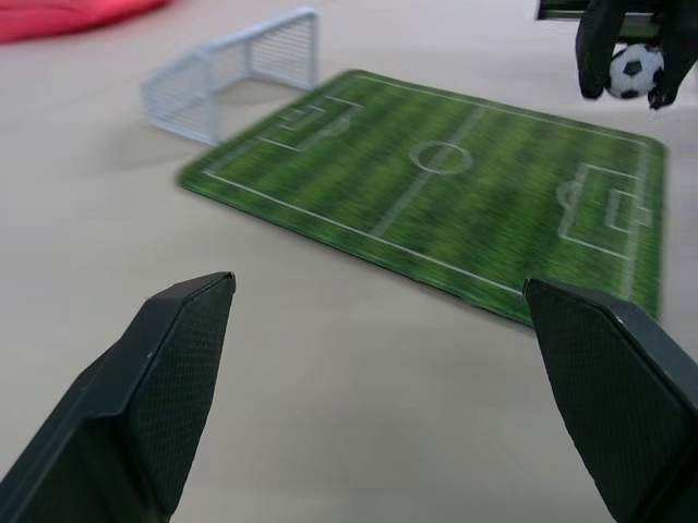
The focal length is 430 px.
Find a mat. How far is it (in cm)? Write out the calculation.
Pixel: (436, 185)
Endpoints: (219, 146), (662, 248)
Span in pixels = sqrt((662 - 219)**2 + (248 - 146)**2) = 455 px
True span ~ 23.4 cm
Depth = focal length * true span / span in pixels = 430 * 23.4 / 455 = 22.1 cm
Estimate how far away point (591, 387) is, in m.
0.075
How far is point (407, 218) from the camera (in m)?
0.204
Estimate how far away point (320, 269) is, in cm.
18.1
